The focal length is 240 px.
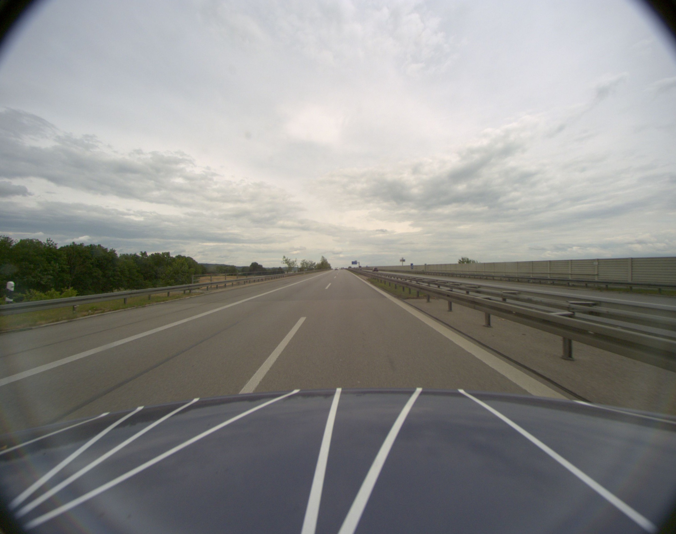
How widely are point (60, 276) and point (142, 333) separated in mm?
86389

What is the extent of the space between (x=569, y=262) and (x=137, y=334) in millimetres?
28308

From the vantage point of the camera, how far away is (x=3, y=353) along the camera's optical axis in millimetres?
5245

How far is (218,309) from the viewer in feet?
33.7

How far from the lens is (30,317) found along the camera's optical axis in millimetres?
8772

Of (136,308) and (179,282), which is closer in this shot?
(136,308)

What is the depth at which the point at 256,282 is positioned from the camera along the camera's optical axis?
88.2ft

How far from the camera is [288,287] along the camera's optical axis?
66.9 ft

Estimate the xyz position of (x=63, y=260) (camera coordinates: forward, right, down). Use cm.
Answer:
(6373, -7405, -241)

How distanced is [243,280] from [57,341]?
1671 cm

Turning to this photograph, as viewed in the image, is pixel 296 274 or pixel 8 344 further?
pixel 296 274

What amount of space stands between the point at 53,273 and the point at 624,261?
103 meters

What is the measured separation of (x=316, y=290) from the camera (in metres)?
17.1

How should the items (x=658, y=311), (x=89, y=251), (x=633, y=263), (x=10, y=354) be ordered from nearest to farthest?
(x=10, y=354) < (x=658, y=311) < (x=633, y=263) < (x=89, y=251)

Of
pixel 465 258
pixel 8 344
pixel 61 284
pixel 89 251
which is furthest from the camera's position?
pixel 89 251

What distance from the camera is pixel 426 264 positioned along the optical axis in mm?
55292

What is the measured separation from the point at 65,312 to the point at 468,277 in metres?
40.4

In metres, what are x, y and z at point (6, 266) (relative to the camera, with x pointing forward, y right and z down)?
(53.00, -74.32, -0.70)

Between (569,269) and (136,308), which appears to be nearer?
(136,308)

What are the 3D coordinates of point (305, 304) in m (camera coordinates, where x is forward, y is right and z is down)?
(10.67, -1.54, 1.58)

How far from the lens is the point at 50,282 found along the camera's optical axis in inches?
2370

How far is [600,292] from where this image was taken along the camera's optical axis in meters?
16.2

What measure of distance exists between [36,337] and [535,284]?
31063mm
